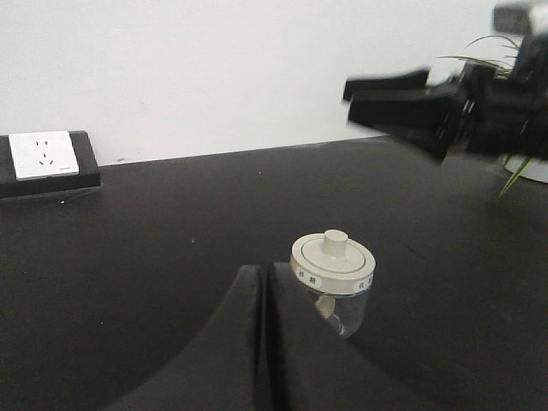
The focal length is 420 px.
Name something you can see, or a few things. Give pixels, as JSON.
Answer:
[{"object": "glass jar", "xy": [336, 287]}]

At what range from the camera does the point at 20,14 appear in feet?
2.009

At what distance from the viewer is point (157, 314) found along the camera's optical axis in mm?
419

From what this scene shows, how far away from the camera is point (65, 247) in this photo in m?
0.512

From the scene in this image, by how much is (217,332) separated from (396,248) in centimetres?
55.0

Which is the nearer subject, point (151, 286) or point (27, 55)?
point (151, 286)

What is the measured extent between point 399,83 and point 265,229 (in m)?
0.306

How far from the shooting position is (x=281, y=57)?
2.914 feet

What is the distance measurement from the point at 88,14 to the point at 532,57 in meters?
0.612

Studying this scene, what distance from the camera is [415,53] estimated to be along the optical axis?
111.4 centimetres

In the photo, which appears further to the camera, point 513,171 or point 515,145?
point 513,171

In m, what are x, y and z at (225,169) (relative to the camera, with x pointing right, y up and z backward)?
(-0.075, 0.033, -0.809)

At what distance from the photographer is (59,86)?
2.222ft

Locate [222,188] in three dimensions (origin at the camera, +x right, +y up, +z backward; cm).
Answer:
(-7.3, -0.3, -72.3)

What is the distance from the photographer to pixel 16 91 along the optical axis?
25.50 inches

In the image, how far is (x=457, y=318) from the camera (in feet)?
1.517

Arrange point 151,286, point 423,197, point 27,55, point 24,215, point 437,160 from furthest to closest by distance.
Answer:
point 423,197 → point 27,55 → point 24,215 → point 151,286 → point 437,160

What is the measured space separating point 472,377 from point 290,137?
685 mm
